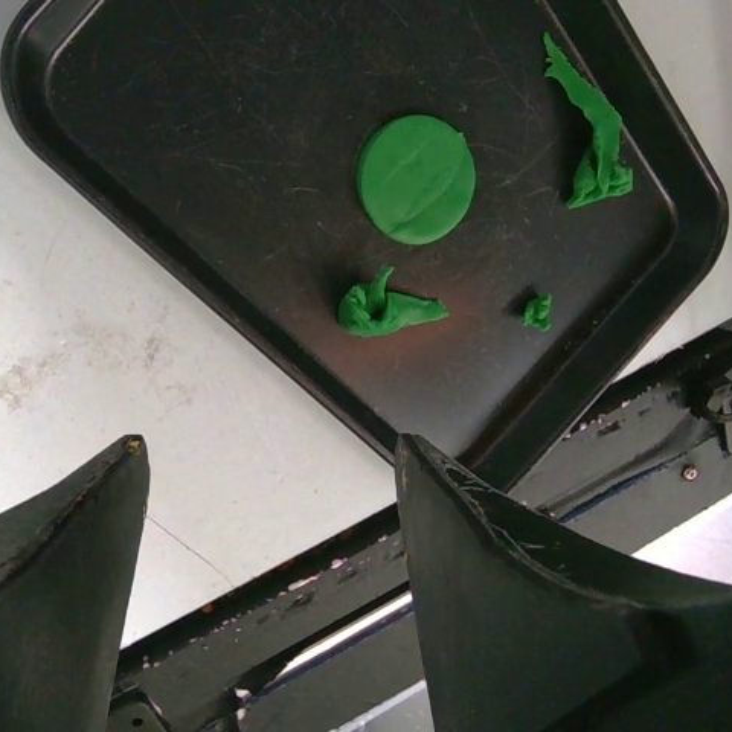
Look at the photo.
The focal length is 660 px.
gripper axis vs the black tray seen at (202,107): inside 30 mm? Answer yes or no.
no

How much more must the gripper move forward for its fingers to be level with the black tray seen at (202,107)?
around 7.8 in

